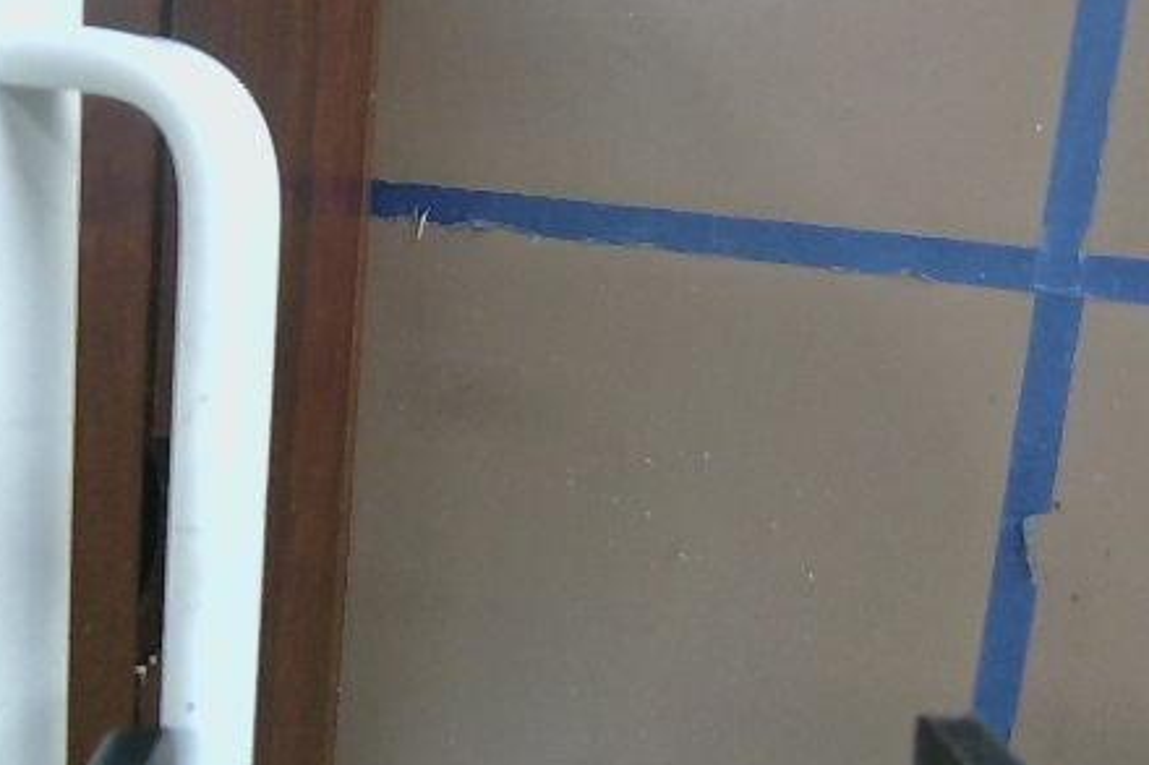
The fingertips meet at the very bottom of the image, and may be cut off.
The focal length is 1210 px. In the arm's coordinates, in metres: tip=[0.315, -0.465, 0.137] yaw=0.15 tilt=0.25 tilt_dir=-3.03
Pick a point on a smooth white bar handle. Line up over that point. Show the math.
Smooth white bar handle: pixel (9, 45)
Spot straight below the gripper: (639, 498)
Error right in the picture: about -0.054 m
Error up in the picture: about 0.091 m
Picture right, in the arm's axes = (cos(yaw), sin(yaw)) = (cos(0.15), sin(0.15)) = (0.989, 0.149)
Picture up, in the arm's axes = (-sin(yaw), cos(yaw)) = (-0.149, 0.989)
Move = error right * picture right + error up * picture up = -0.054 * (0.989, 0.149) + 0.091 * (-0.149, 0.989) = (-0.067, 0.082) m
New position = tip + move = (0.315, -0.465) + (-0.067, 0.082) = (0.248, -0.383) m
Length of the move = sqrt((-0.067)^2 + 0.082^2) = 0.106 m
Lined up already (within 0.02 m)? 0.106 >= 0.02, so no
